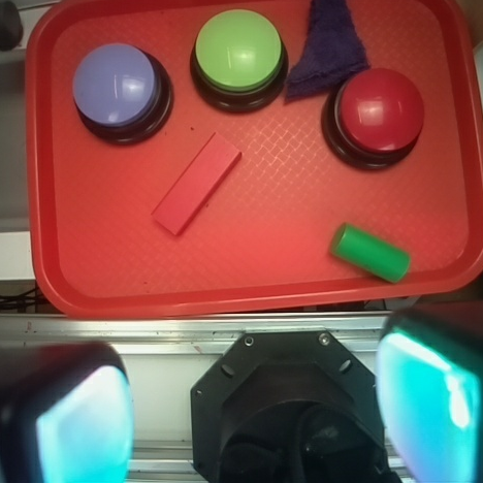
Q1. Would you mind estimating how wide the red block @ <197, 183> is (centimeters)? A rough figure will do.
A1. 3

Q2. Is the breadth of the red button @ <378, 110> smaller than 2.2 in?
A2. No

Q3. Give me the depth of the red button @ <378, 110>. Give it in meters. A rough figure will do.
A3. 0.26

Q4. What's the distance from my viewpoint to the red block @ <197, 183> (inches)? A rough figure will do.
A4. 11

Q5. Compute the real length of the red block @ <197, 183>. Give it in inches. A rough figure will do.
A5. 4

